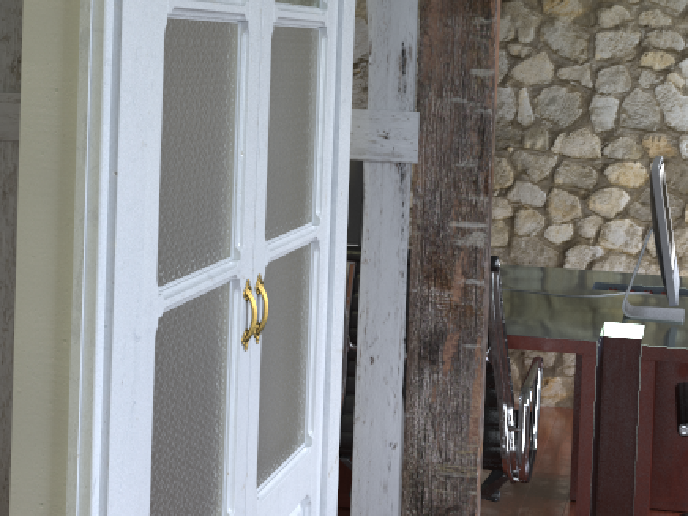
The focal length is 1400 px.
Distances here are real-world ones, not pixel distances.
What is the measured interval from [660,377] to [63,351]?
3279 millimetres

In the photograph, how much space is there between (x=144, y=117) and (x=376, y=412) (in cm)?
163

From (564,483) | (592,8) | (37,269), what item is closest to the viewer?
(37,269)

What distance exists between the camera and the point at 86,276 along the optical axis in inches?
71.4

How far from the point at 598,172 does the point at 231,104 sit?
12.9 feet

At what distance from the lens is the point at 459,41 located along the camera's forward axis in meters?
3.18

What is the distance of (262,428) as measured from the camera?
8.57ft

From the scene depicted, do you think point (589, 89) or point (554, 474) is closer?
point (554, 474)

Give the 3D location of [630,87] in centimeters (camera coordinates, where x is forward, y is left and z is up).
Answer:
(590, -123, 73)

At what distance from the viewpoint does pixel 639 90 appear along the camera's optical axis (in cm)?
589

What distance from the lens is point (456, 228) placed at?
128 inches

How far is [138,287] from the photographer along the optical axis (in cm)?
190

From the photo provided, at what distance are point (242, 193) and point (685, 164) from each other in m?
3.91

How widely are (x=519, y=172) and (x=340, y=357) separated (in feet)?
10.4

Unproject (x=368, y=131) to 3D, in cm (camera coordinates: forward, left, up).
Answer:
(326, -6, 30)

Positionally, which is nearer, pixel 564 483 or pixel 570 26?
pixel 564 483

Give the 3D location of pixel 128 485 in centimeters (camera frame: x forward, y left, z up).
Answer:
(193, 29, -30)

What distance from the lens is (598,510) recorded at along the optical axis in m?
4.35

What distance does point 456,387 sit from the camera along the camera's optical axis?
3.30 m

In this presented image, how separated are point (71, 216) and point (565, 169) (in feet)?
14.5

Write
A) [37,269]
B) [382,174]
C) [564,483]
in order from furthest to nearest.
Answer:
[564,483] > [382,174] > [37,269]

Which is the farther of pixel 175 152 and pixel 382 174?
pixel 382 174

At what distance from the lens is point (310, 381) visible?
2.89m
